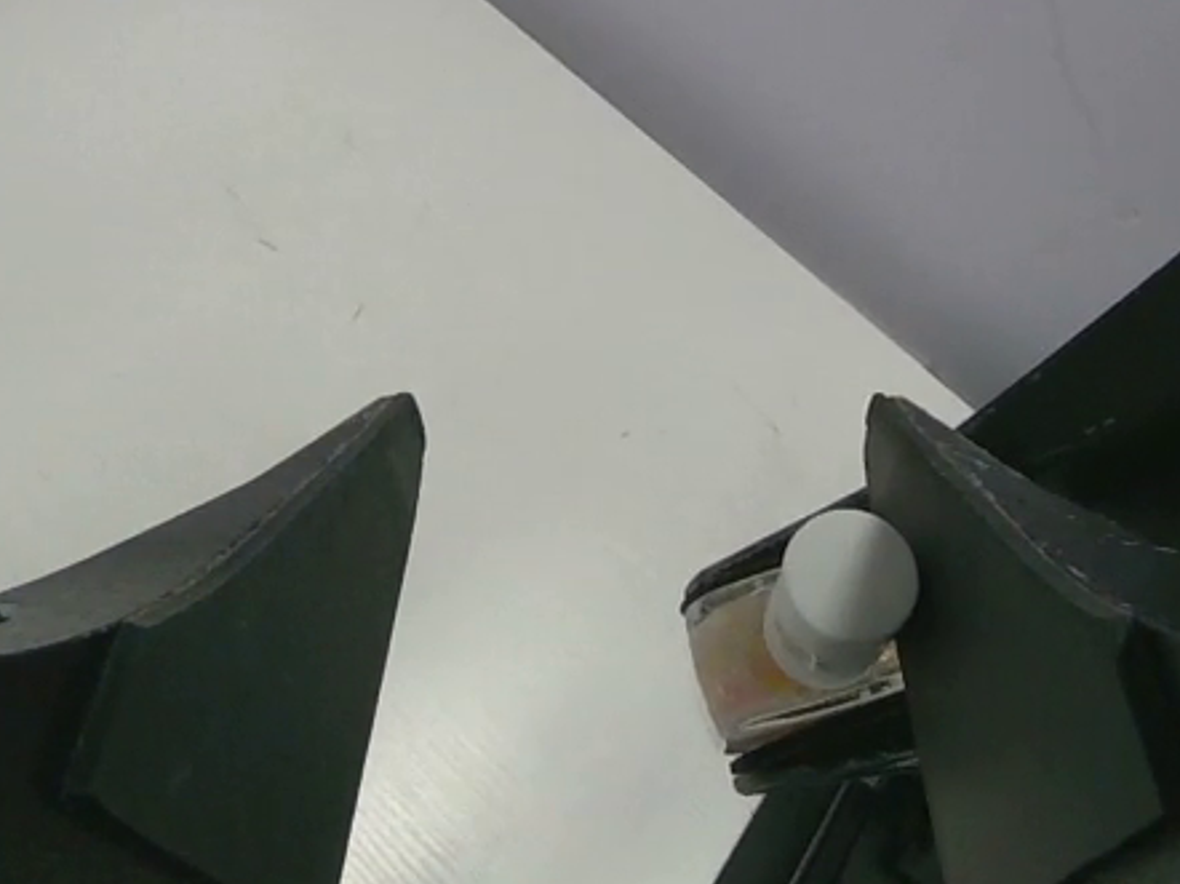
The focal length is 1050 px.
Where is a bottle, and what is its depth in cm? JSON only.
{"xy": [791, 642], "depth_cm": 13.3}
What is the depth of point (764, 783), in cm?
16.0
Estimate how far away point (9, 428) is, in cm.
50.8
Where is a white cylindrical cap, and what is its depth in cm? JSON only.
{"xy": [844, 594], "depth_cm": 12.6}
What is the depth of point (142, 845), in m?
0.070
